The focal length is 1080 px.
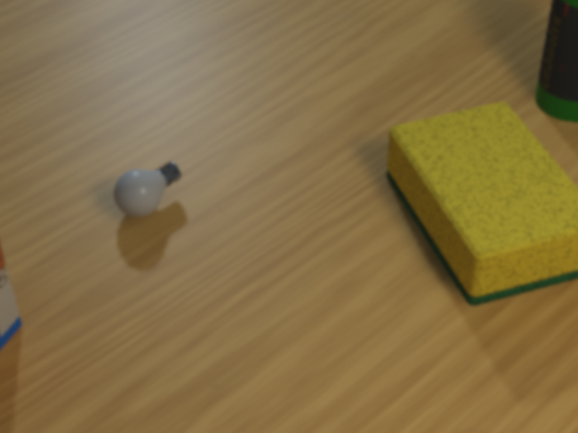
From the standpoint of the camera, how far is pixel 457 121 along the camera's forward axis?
1.951ft

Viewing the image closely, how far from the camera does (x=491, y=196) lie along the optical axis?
0.548 m

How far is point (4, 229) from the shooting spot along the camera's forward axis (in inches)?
23.15

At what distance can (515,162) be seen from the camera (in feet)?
1.864

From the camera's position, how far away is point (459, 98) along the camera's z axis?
2.207ft

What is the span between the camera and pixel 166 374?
0.511m

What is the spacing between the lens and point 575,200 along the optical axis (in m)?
0.545

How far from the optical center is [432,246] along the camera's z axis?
0.570 meters

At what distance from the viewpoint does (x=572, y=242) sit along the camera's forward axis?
533 millimetres

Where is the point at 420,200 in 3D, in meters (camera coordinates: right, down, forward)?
(0.069, -0.008, 0.572)
